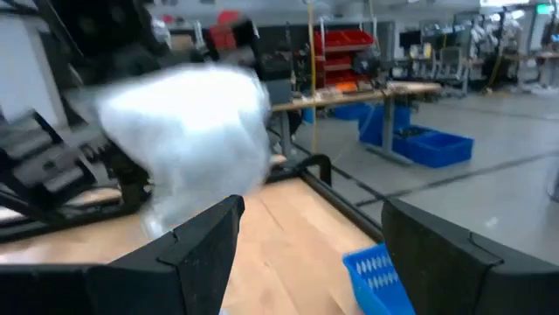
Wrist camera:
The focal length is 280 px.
sideways + vertical offset from gripper axis to the packet @ x=189, y=122
left 0.044 m; up 0.032 m
